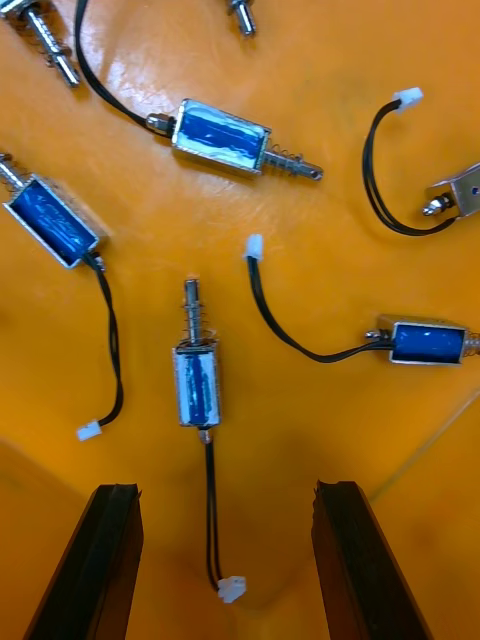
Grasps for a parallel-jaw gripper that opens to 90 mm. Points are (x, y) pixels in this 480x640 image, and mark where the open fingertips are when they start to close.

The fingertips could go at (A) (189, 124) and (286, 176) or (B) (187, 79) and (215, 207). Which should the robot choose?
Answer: B

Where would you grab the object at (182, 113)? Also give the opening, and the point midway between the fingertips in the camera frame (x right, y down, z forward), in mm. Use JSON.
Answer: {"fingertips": [[222, 203], [255, 96]], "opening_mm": 38, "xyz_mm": [3, -56, 137]}

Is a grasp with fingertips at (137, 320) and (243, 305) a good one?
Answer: No

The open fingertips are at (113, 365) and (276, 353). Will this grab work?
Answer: No

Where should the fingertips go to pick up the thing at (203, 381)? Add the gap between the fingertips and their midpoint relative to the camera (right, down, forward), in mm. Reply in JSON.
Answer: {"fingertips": [[146, 363], [245, 358]], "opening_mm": 38, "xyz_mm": [-13, 19, 150]}

